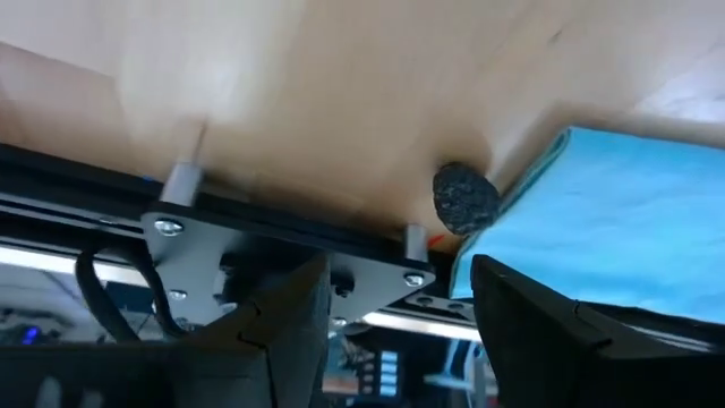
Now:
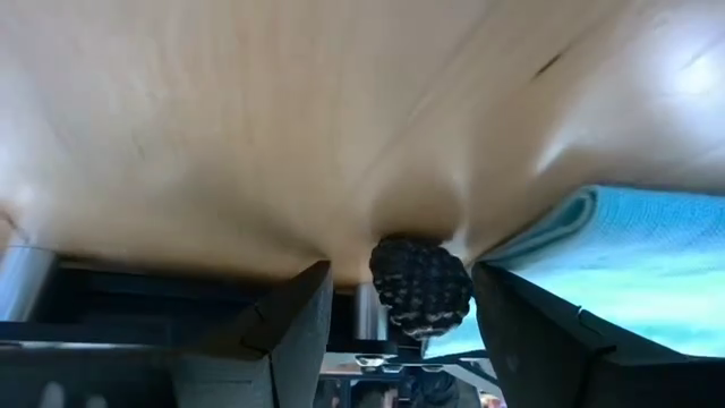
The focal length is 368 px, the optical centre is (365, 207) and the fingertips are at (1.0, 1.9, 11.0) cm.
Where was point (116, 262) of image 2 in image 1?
[239, 185]
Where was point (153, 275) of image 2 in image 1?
[256, 204]
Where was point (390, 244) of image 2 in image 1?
[447, 170]
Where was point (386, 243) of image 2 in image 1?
[445, 169]
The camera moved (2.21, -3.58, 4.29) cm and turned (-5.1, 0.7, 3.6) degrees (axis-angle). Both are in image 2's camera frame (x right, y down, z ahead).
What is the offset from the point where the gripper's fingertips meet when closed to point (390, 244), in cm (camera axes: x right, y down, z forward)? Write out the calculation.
Match in image 1: (447, 170)
Lens distortion: small
Without the rotation = (447, 170) rotated by (5.1, -0.7, -3.6) degrees = (440, 132)
Shift in y = 132 - 244 = -112 px
Pixels from centre = 132 - 207 = -75 px
Depth = (focal length * move down - pixels from centre * move ahead) / shift = (368 * (-3.58) - (-75) * 4.29) / (-112) = (-1317.44 - (-321.75)) / (-112) = -995.69 / (-112) = 8.9 cm
Right of the camera = (x - centre x) * depth / focal length = (390 - 365) * 8.9 / 368 = 0.6 cm
Down from the camera = (y - centre y) * depth / focal length = (244 - 207) * 8.9 / 368 = 0.9 cm
From the fingertips = (right, down, depth) - fingertips = (0.6, 0.9, 8.9) - (1.0, 1.9, 11.0) = (-0.4, -1.0, -2.1) cm
Is that point where the fingertips would close? maybe
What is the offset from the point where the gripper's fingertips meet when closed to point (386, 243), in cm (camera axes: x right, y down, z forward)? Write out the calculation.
Match in image 1: (445, 169)
Lens distortion: small
Without the rotation = (445, 169) rotated by (5.1, -0.7, -3.6) degrees = (438, 131)
Shift in y = 131 - 243 = -112 px
Pixels from centre = 131 - 207 = -76 px
Depth = (focal length * move down - pixels from centre * move ahead) / shift = (368 * (-3.58) - (-76) * 4.29) / (-112) = (-1317.44 - (-326.04)) / (-112) = -991.4 / (-112) = 8.9 cm
Right of the camera = (x - centre x) * depth / focal length = (386 - 365) * 8.9 / 368 = 0.5 cm
Down from the camera = (y - centre y) * depth / focal length = (243 - 207) * 8.9 / 368 = 0.9 cm
From the fingertips = (right, down, depth) - fingertips = (0.5, 0.9, 8.9) - (1.0, 1.9, 11.0) = (-0.5, -1.0, -2.1) cm
Is that point where the fingertips would close? maybe
